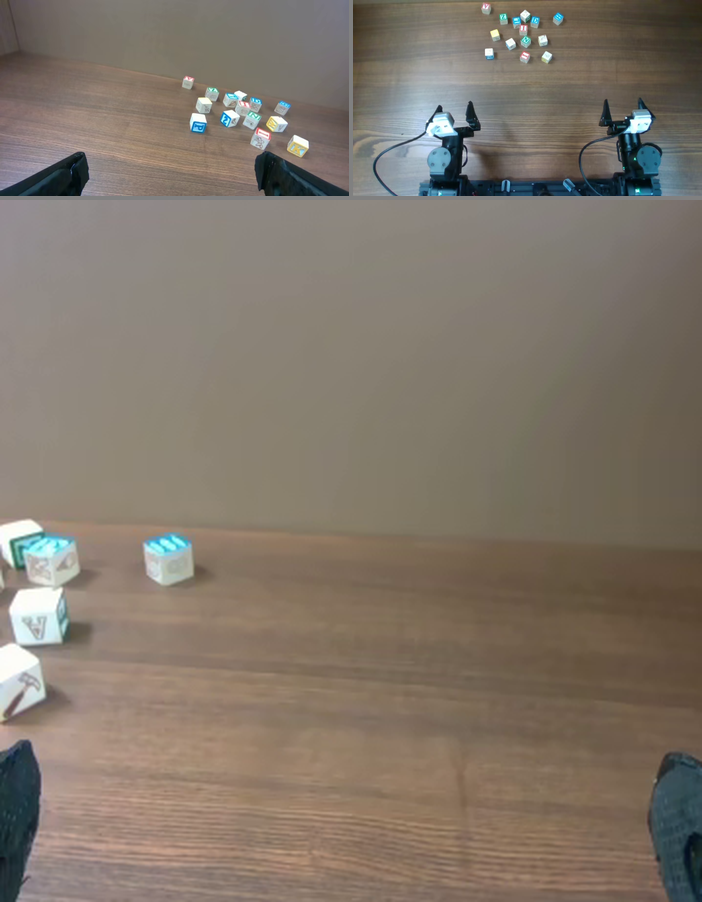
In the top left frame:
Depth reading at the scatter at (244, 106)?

18.8 inches

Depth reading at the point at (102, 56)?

24.1 inches

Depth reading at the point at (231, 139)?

15.5 inches

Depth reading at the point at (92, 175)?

10.2 inches

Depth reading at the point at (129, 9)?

21.0 inches

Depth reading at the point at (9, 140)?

11.2 inches

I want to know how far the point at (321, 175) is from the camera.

13.6 inches

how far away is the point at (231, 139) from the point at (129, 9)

18.4 inches

